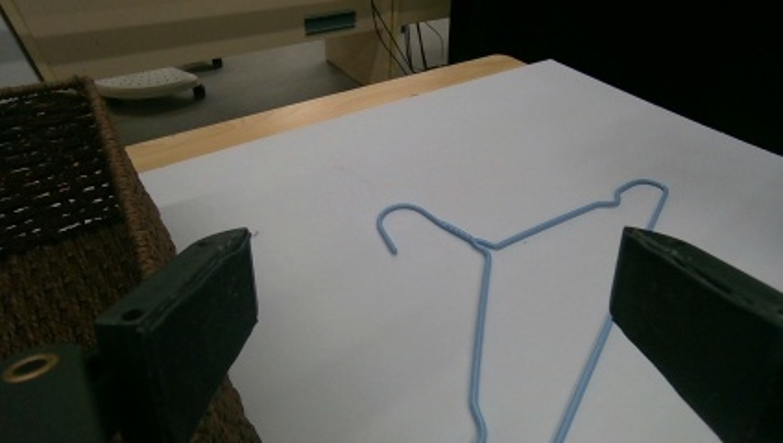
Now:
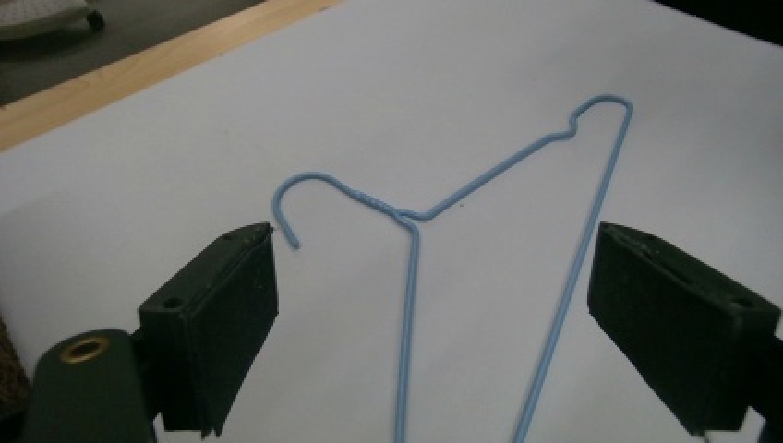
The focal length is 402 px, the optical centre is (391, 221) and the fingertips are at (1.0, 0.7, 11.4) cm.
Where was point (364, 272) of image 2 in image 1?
[447, 278]
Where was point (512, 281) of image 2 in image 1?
[565, 302]
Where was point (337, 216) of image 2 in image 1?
[426, 237]
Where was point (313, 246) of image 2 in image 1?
[406, 254]
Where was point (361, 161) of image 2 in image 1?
[446, 201]
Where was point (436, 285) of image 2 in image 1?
[504, 295]
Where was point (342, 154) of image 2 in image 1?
[431, 194]
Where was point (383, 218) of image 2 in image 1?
[462, 243]
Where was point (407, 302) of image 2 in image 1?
[481, 304]
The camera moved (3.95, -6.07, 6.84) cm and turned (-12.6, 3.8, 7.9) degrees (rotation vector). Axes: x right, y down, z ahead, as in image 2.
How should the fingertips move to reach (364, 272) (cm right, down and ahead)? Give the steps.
In image 1: (447, 278)
Lens distortion: small
Without the rotation = (447, 278) rotated by (12.6, -3.8, -7.9) degrees = (421, 183)
Shift in y = 183 - 272 = -89 px
Pixels from centre = 183 - 221 = -38 px
Depth = (focal length × move down - pixels from centre × move ahead) / shift = (402 × (-6.07) - (-38) × 6.84) / (-89) = (-2440.14 - (-259.92)) / (-89) = -2180.22 / (-89) = 24.5 cm
Right of the camera = (x - centre x) × depth / focal length = (364 - 391) × 24.5 / 402 = -1.6 cm
Down from the camera = (y - centre y) × depth / focal length = (272 - 221) × 24.5 / 402 = 3.1 cm
From the fingertips = (right, down, depth) - fingertips = (-1.6, 3.1, 24.5) - (1.0, 0.7, 11.4) = (-2.6, 2.4, 13.1) cm
Would the fingertips close on that exact spot? no
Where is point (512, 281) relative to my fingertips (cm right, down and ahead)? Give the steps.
In image 1: (565, 302)
Lens distortion: small
Without the rotation = (565, 302) rotated by (12.6, -3.8, -7.9) degrees = (535, 190)
Shift in y = 190 - 281 = -91 px
Pixels from centre = 190 - 221 = -31 px
Depth = (focal length × move down - pixels from centre × move ahead) / shift = (402 × (-6.07) - (-31) × 6.84) / (-91) = (-2440.14 - (-212.04)) / (-91) = -2228.1 / (-91) = 24.5 cm
Right of the camera = (x - centre x) × depth / focal length = (512 - 391) × 24.5 / 402 = 7.4 cm
Down from the camera = (y - centre y) × depth / focal length = (281 - 221) × 24.5 / 402 = 3.7 cm
From the fingertips = (right, down, depth) - fingertips = (7.4, 3.7, 24.5) - (1.0, 0.7, 11.4) = (6.4, 3.0, 13.1) cm
Would the fingertips close on that exact spot? no
